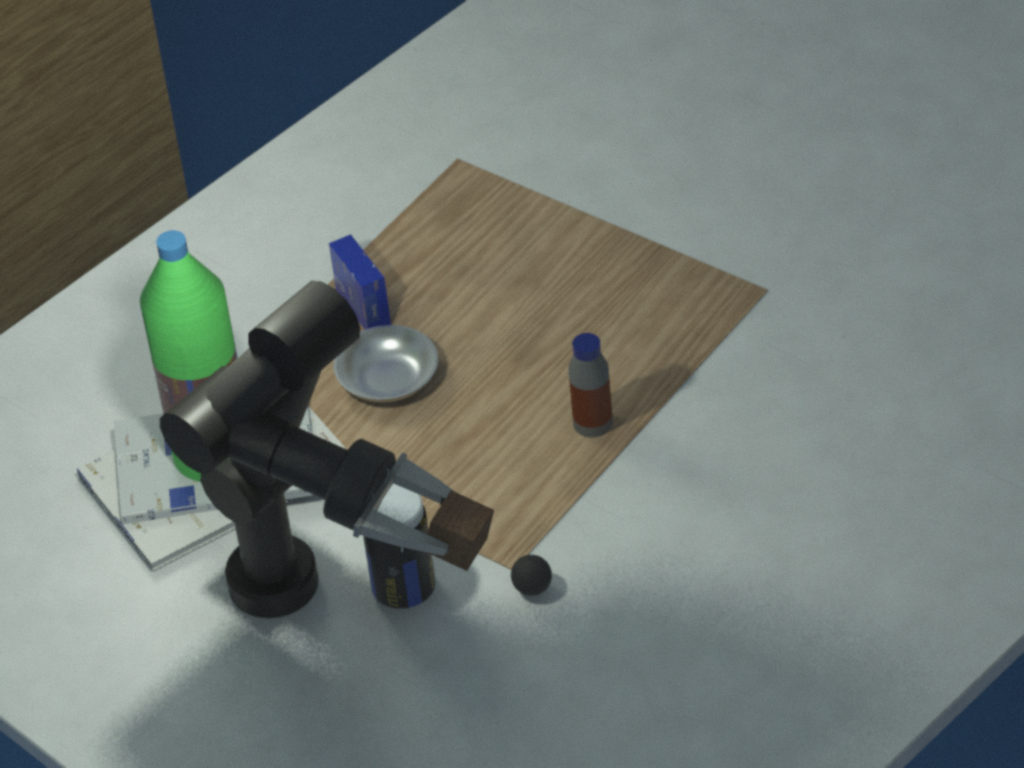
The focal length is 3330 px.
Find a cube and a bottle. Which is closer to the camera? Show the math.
Cube: pixel (461, 528), depth ≈ 310.2 cm
Bottle: pixel (590, 387), depth ≈ 352.7 cm
Compare the depths: 310.2 < 352.7
Answer: cube
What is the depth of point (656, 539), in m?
3.47
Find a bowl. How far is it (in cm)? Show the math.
Position in the image: (387, 363)
Edges: (356, 396), (418, 331)
Size in the image = √((418 − 356)² + (396 − 331)²) = 90 px
Physical size ≈ 10.4 cm
Distance = focal length × physical size / size in the image = 3330 × 10.4 / 90 = 384.8 cm
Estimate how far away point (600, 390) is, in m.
3.54
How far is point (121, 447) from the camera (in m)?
3.59
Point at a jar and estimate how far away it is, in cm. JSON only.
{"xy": [397, 565], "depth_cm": 337.8}
